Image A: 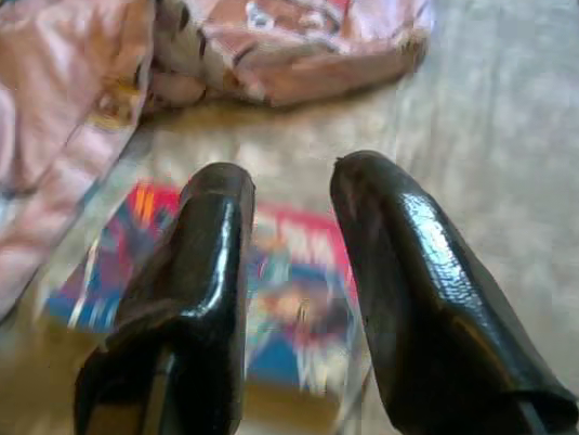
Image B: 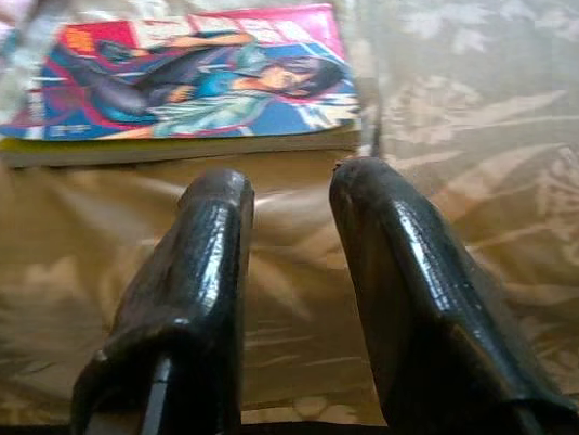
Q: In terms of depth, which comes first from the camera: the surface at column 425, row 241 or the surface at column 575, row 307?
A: the surface at column 425, row 241
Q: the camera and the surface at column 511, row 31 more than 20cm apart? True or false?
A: true
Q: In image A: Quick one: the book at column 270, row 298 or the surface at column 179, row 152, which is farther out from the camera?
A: the surface at column 179, row 152
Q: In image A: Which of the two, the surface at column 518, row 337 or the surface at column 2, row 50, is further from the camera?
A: the surface at column 2, row 50
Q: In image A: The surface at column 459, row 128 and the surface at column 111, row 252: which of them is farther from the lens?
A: the surface at column 459, row 128
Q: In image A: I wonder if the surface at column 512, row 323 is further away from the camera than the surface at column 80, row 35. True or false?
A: false
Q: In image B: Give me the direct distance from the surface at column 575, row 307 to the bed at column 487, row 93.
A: 13.6cm
